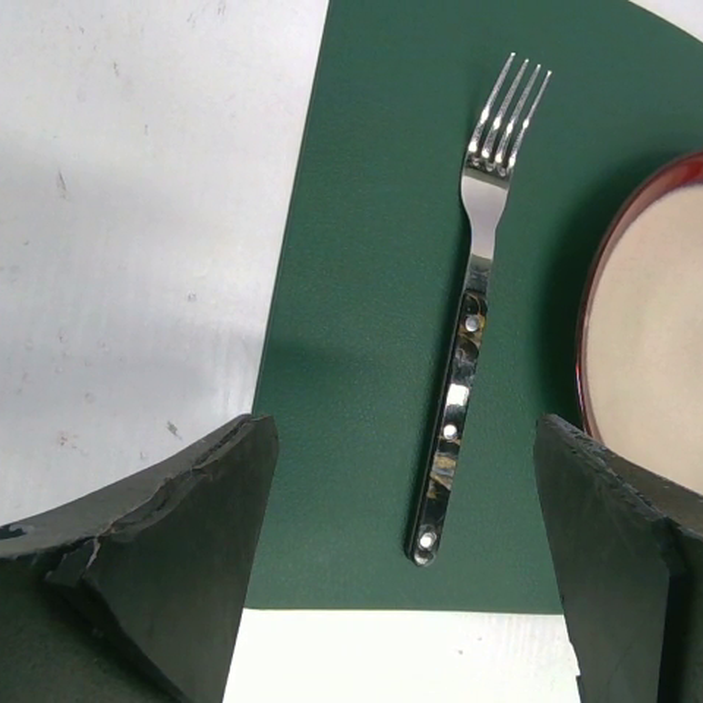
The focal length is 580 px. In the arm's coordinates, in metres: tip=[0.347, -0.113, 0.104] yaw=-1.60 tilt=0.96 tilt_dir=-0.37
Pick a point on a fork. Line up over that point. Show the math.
Fork: pixel (492, 150)
Going straight down, the gripper lands at: (311, 404)
Error right in the image ≈ 0.078 m
Error up in the image ≈ 0.109 m
Image right, in the arm's axes = (cos(yaw), sin(yaw)) = (cos(-1.60), sin(-1.60)) = (-0.029, -1.000)
Image up, in the arm's axes = (-sin(yaw), cos(yaw)) = (1.000, -0.029)
Move = error right * image right + error up * image up = 0.078 * (-0.029, -1.000) + 0.109 * (1.000, -0.029) = (0.107, -0.081) m
Goal = tip + move = (0.347, -0.113) + (0.107, -0.081) = (0.454, -0.194) m
Length of the move = sqrt(0.107^2 + (-0.081)^2) = 0.134 m
Lined up before the move (within 0.02 m)? 0.134 >= 0.02, so no
